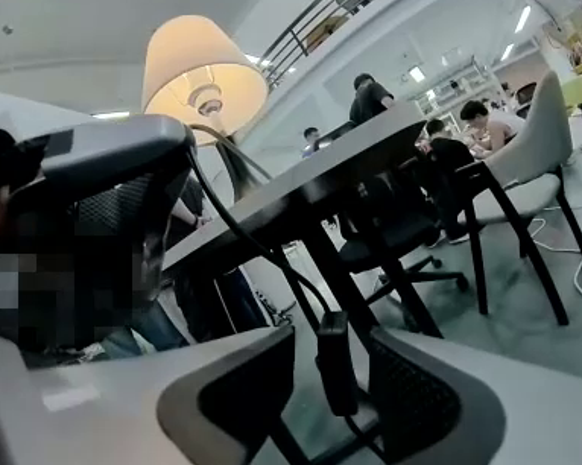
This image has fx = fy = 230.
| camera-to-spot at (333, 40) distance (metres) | 2.54 |
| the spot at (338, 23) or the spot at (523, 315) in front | spot at (523, 315) |
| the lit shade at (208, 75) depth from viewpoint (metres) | 0.32 |
